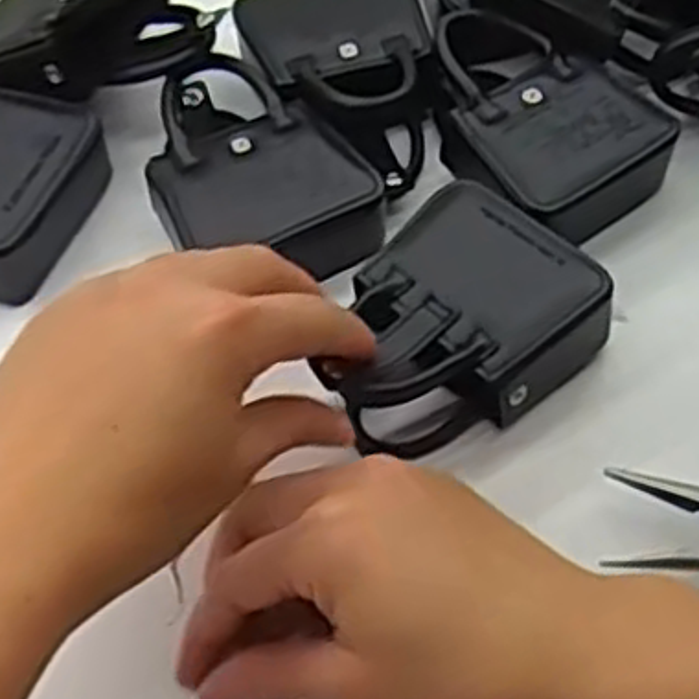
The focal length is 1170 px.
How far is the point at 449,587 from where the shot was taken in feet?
1.011

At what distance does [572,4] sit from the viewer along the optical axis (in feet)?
1.475

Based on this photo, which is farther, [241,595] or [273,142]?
[273,142]

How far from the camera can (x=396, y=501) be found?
1.059ft

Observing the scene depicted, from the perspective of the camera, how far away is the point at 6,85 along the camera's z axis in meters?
0.466

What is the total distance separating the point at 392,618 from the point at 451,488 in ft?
0.173

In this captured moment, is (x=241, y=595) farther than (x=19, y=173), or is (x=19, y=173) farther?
(x=19, y=173)

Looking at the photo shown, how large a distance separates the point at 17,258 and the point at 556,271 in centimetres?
19.1

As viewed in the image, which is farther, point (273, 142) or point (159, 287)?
point (273, 142)

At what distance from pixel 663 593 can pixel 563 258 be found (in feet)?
0.434

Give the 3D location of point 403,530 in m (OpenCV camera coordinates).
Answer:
(0.015, 0.049, 0.315)

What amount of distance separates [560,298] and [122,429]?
169 millimetres

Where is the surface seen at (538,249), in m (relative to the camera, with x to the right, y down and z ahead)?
(0.067, -0.036, 0.408)

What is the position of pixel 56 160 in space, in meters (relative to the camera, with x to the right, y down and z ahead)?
(-0.107, -0.070, 0.441)

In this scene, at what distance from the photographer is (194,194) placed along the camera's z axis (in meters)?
0.429

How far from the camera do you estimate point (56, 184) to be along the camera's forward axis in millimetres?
437

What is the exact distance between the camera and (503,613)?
0.306 metres

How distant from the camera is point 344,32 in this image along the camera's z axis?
47.1cm

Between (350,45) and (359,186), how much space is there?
73mm

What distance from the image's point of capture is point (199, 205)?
42.6 cm

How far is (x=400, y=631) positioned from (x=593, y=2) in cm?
26.8
